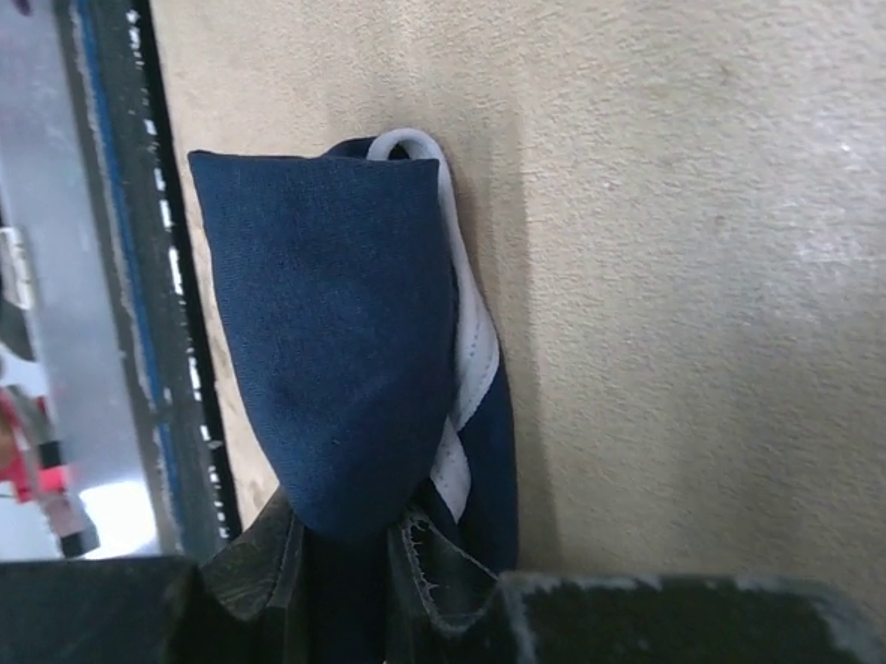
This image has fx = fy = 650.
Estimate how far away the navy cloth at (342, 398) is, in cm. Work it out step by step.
Physical size ≈ 3.7 cm
Opposite edges: (250, 422), (457, 370)
Size in pixels = √((457 − 250)² + (422 − 370)²) = 213 px
Distance = focal length × physical size ÷ size in pixels = 650 × 3.7 ÷ 213 = 11.3 cm
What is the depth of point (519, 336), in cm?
11.5
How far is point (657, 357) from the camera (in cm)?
9.3
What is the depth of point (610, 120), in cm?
9.1
